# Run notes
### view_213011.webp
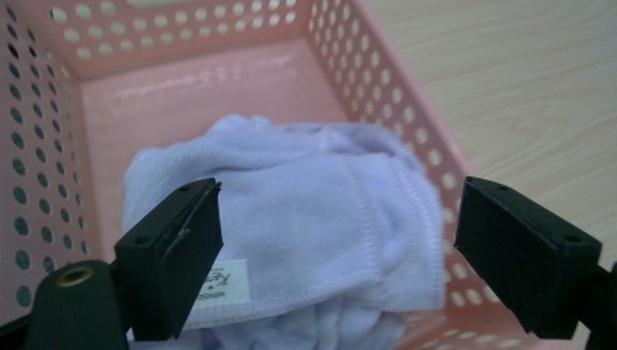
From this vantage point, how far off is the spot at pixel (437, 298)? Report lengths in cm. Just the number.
16.4
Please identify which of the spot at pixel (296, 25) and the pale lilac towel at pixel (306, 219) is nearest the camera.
pale lilac towel at pixel (306, 219)
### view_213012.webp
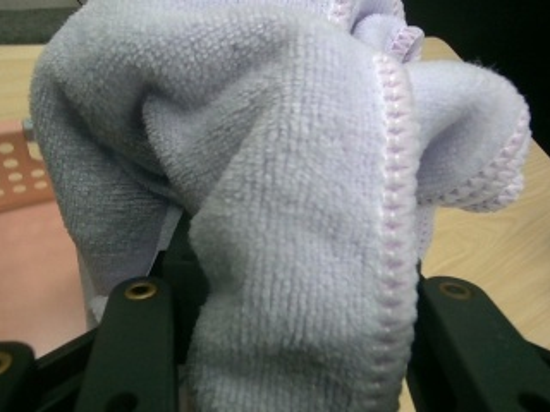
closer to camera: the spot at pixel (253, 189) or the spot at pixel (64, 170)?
spot at pixel (253, 189)
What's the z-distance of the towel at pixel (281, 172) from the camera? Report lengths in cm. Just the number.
6.3
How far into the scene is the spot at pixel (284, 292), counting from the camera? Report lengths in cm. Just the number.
6.2
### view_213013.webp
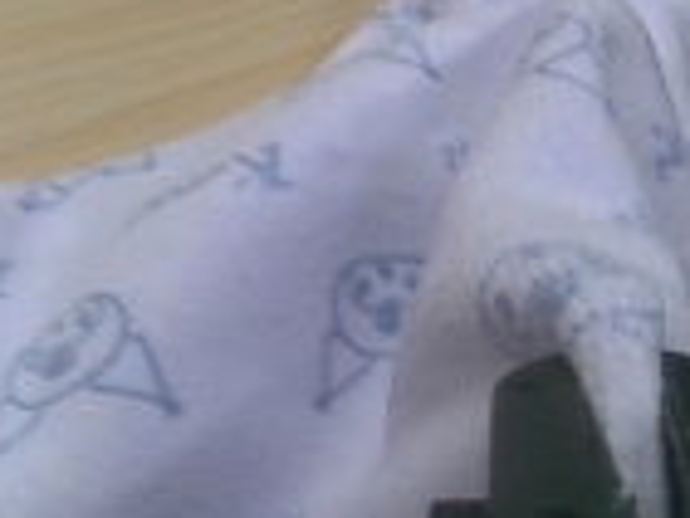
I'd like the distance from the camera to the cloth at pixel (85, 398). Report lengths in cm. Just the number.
17.3
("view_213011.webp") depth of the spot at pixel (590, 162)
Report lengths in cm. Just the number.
28.1
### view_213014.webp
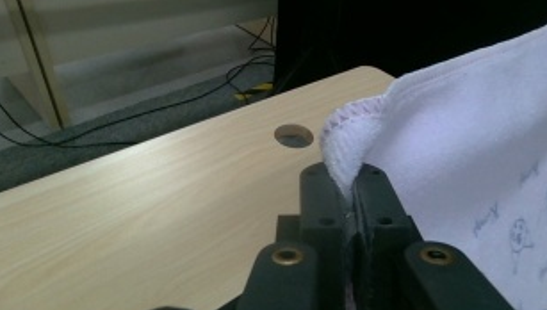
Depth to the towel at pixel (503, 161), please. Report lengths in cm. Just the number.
17.7
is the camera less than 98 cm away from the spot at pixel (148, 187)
Yes
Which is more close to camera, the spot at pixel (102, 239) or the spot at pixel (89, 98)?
spot at pixel (102, 239)
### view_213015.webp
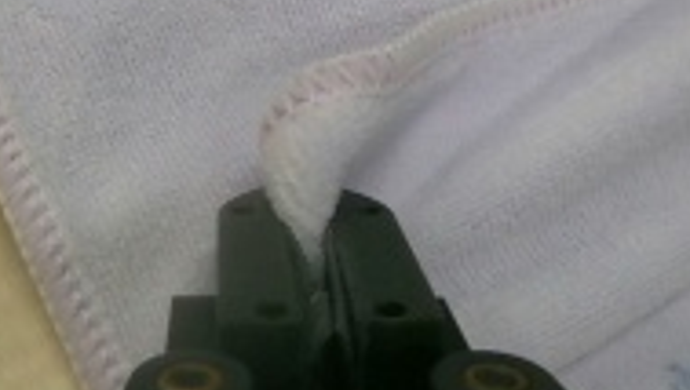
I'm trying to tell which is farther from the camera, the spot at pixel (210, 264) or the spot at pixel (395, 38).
spot at pixel (395, 38)
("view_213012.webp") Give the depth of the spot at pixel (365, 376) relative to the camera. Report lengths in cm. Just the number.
6.3
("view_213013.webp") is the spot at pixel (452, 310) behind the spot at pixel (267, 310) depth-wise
No
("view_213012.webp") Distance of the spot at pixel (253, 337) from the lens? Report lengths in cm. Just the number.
6.4
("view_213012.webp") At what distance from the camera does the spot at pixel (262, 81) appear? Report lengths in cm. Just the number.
6.6
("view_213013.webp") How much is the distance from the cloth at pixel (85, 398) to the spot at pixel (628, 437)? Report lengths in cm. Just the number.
10.2
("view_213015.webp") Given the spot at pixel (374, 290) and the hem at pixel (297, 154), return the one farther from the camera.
hem at pixel (297, 154)
